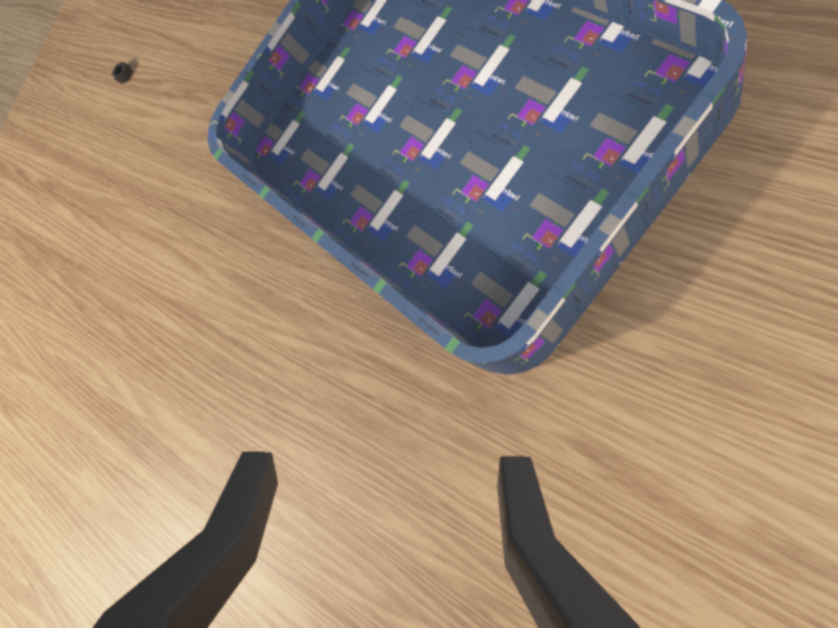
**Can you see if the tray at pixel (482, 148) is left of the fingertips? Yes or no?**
no

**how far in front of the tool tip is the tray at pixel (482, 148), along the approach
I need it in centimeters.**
about 29.4 cm

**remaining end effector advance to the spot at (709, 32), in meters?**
about 0.261 m

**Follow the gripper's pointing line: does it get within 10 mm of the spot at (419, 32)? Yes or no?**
no

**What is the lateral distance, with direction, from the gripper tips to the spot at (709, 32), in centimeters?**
right by 14.9 cm

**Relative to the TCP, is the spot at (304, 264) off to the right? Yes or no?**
no

